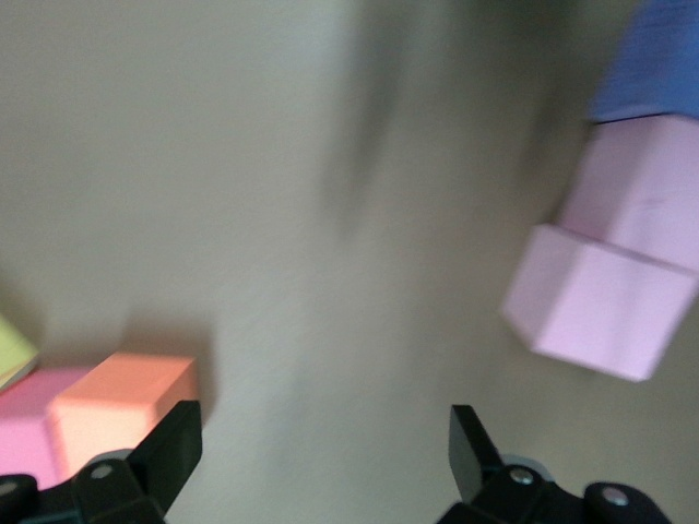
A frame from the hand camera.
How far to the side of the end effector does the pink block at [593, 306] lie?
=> 130 mm to the right
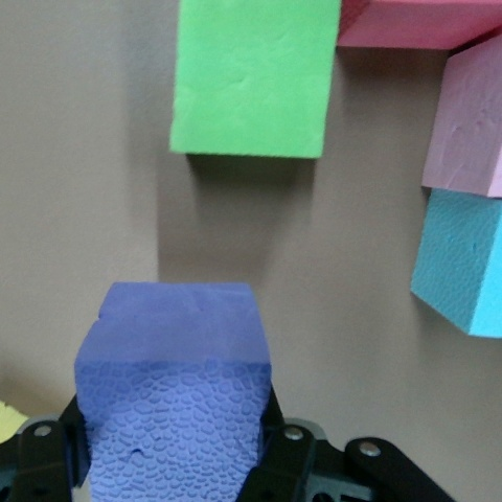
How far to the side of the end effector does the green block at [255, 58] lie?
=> 30 mm to the right
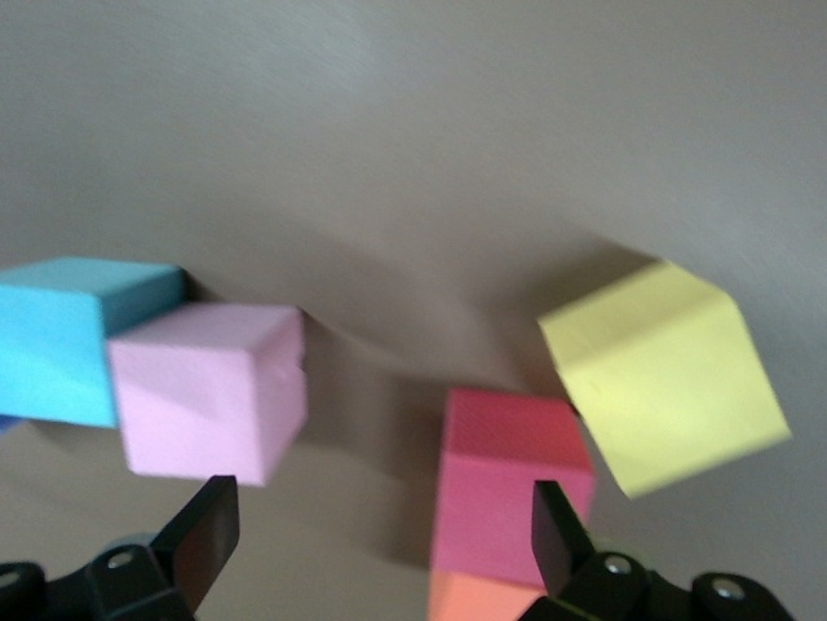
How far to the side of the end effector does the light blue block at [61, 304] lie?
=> 129 mm to the left
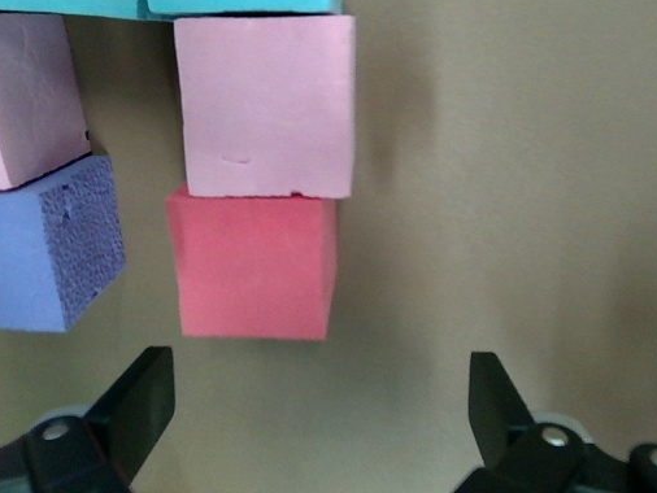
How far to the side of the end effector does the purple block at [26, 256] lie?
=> 117 mm to the left
